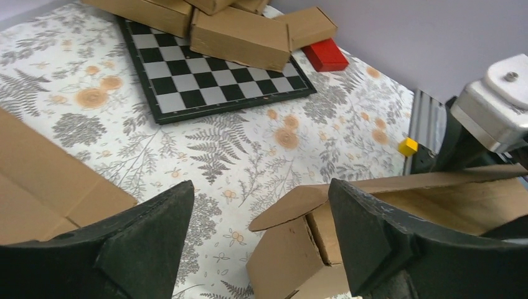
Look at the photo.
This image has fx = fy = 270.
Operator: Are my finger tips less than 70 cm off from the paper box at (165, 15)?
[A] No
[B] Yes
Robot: B
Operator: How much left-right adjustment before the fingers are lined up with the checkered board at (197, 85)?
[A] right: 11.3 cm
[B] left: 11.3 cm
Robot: B
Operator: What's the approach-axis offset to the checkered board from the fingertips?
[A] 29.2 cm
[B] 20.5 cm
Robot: A
